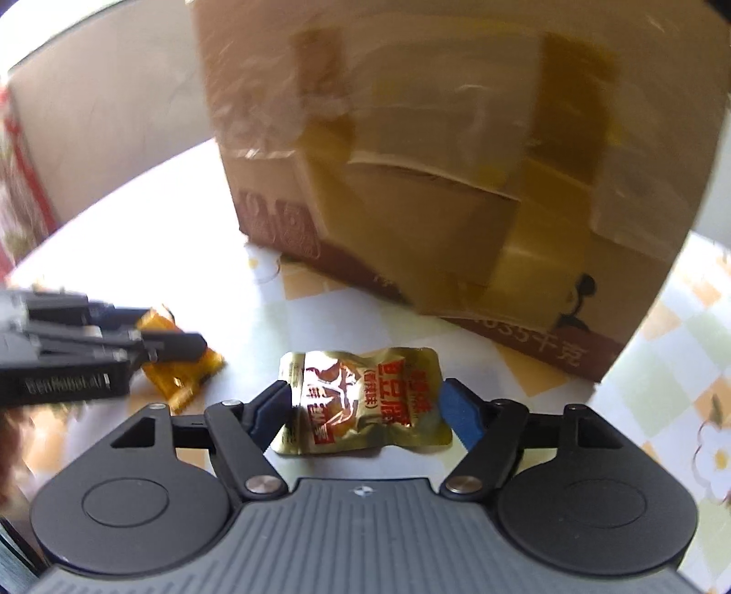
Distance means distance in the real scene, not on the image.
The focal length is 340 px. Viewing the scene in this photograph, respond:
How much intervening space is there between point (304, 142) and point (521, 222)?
119 millimetres

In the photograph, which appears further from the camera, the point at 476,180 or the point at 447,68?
the point at 476,180

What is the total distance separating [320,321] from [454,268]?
88mm

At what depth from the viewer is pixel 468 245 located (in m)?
0.15

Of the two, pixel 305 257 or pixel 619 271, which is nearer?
pixel 619 271

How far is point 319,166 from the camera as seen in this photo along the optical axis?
12.3 centimetres

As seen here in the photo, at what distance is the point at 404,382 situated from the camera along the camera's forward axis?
0.16 metres

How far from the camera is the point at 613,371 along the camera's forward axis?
16.3 cm

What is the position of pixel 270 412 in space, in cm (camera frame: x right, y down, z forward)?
(-3.1, 3.5, 10.3)

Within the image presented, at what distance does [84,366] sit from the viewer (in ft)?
0.31

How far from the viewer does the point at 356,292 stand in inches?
8.81

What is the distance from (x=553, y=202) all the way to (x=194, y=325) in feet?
0.71

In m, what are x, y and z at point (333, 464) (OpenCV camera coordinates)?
(-0.015, 0.074, 0.143)

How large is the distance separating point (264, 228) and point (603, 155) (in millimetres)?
224

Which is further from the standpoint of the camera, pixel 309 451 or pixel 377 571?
pixel 309 451

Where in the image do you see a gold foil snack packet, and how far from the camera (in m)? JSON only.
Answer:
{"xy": [366, 402], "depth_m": 0.155}

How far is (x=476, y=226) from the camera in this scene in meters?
0.14

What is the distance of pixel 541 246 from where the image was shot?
9.5cm
